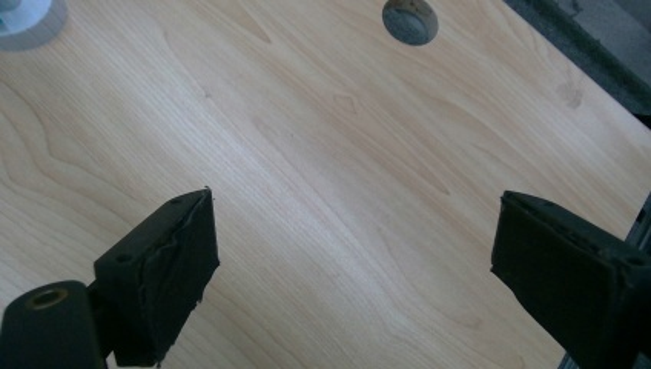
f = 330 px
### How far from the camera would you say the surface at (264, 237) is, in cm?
The camera is 21.8 cm from the surface at (264, 237).

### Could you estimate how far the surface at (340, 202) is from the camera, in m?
I'd estimate 0.233 m.

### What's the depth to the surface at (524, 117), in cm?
Depth: 27.9 cm.

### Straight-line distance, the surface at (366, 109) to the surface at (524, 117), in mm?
Somewhere around 140 mm.

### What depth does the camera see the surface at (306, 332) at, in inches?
Maybe 8.3 in.

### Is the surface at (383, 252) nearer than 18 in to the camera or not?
Yes

